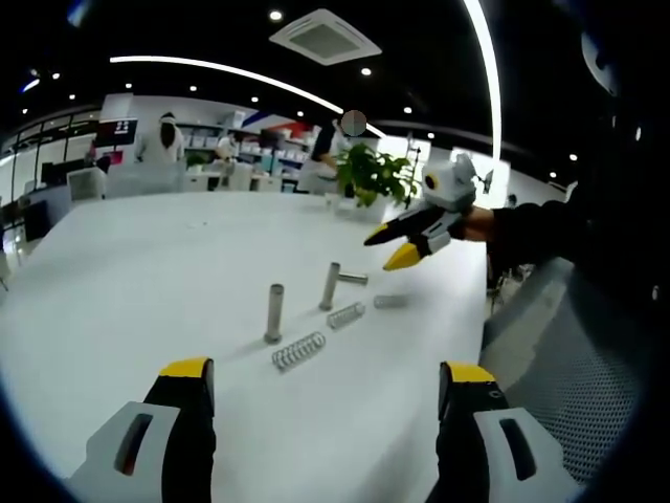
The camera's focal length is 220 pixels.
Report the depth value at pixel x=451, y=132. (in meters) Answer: 3.659 meters.
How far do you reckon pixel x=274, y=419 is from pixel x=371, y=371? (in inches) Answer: 3.8 inches.
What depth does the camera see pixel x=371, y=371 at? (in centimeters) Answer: 18.2 centimeters.
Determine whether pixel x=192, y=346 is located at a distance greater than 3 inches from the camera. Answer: Yes.
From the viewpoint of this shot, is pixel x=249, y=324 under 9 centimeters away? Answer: No.
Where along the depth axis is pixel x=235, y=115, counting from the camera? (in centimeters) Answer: 366.9 centimeters.
